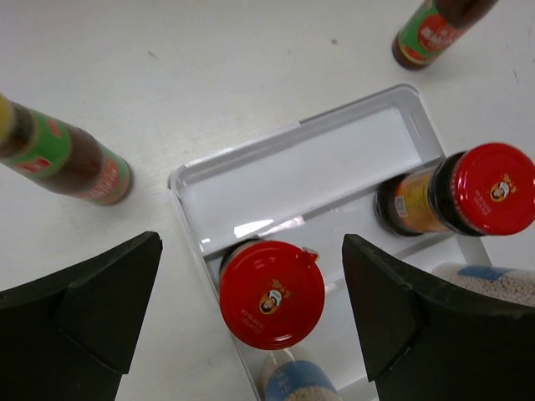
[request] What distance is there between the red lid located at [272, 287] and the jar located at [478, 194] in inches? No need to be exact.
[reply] 6
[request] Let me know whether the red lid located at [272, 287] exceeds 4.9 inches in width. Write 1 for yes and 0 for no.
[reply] 0
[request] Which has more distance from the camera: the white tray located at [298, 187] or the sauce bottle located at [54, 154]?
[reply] white tray
